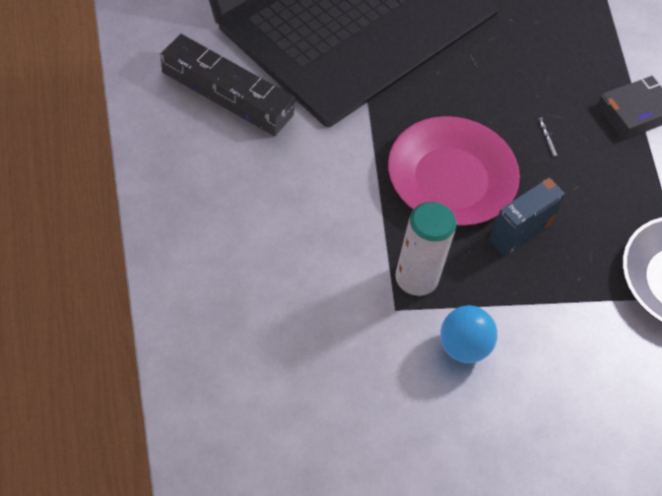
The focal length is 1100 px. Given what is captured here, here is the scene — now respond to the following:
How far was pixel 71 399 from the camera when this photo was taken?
2169mm

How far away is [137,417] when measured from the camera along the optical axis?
7.081 feet

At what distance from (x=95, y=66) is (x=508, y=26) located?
1.314 meters

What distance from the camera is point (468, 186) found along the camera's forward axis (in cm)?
141.6

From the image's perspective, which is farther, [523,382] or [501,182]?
[501,182]

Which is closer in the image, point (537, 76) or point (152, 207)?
point (152, 207)

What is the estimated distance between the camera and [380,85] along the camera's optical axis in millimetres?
1482

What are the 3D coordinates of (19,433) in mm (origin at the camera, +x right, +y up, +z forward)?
(-595, -354, 2124)

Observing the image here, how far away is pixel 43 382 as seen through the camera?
2.183 meters

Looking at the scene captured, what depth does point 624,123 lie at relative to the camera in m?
1.464

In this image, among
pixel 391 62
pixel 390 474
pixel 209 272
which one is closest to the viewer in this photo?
pixel 390 474

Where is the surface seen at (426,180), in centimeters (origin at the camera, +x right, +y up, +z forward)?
(12.3, 8.7, 141.6)

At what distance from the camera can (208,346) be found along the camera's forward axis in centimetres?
127.5

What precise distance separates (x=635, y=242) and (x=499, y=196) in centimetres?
18.0

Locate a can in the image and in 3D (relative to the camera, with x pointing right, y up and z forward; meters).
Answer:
(425, 248), at (0.106, -0.001, 1.234)

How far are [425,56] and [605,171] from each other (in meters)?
0.293

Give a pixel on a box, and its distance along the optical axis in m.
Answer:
[228, 85], 1.427 m

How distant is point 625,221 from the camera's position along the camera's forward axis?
55.54 inches

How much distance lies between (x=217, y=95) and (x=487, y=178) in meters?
0.368
